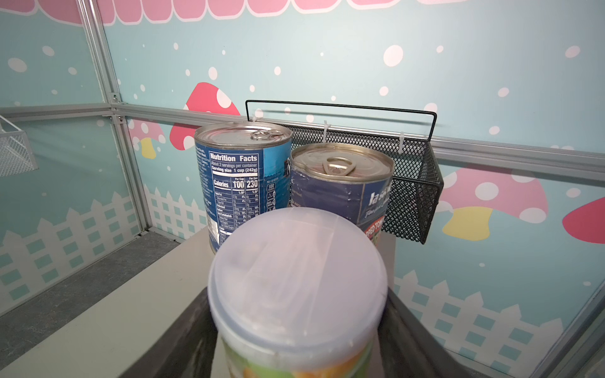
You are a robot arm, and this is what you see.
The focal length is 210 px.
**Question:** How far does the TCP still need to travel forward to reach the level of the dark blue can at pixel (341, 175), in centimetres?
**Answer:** 5.3 centimetres

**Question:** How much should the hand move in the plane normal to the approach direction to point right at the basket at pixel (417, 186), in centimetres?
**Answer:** 14.2 centimetres right and 2.9 centimetres down

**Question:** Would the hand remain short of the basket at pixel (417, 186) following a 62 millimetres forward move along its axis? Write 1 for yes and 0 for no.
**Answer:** 1

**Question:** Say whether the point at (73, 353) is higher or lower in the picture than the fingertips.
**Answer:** lower

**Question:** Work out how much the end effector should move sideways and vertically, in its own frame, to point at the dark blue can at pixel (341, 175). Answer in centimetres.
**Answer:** 2.8 centimetres right and 3.3 centimetres up

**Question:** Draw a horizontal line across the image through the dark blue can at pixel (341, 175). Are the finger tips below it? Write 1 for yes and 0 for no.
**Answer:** 1

